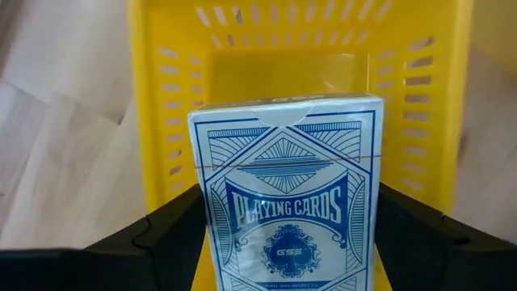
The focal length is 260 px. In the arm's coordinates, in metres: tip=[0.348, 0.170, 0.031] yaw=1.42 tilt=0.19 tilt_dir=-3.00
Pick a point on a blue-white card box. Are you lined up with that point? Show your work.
Blue-white card box: at (287, 149)
Going straight down, the gripper lands at: (285, 193)
Error right in the image ≈ 0.000 m
Error up in the image ≈ 0.022 m
Image right, in the arm's axes = (cos(yaw), sin(yaw)) = (cos(1.42), sin(1.42)) = (0.150, 0.989)
Image up, in the arm's axes = (-sin(yaw), cos(yaw)) = (-0.989, 0.150)
Move = error right × image right + error up × image up = 0.000 × (0.150, 0.989) + 0.022 × (-0.989, 0.150) = (-0.022, 0.003) m
Goal = tip + move = (0.348, 0.170) + (-0.022, 0.003) = (0.326, 0.173) m
Length of the move = √((-0.022)² + 0.003²) = 0.022 m
Lined up (within 0.02 m)? 0.022 ≥ 0.02, so no
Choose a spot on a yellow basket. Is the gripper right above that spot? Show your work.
Yellow basket: at (223, 51)
Going straight down, the gripper lands at: (285, 193)
Error right in the image ≈ -0.031 m
Error up in the image ≈ 0.064 m
Image right, in the arm's axes = (cos(yaw), sin(yaw)) = (cos(1.42), sin(1.42)) = (0.150, 0.989)
Image up, in the arm's axes = (-sin(yaw), cos(yaw)) = (-0.989, 0.150)
Move = error right × image right + error up × image up = -0.031 × (0.150, 0.989) + 0.064 × (-0.989, 0.150) = (-0.068, -0.021) m
Goal = tip + move = (0.348, 0.170) + (-0.068, -0.021) = (0.280, 0.149) m
Length of the move = √((-0.068)² + (-0.021)²) = 0.071 m
Lined up (within 0.02 m)? 0.071 ≥ 0.02, so no
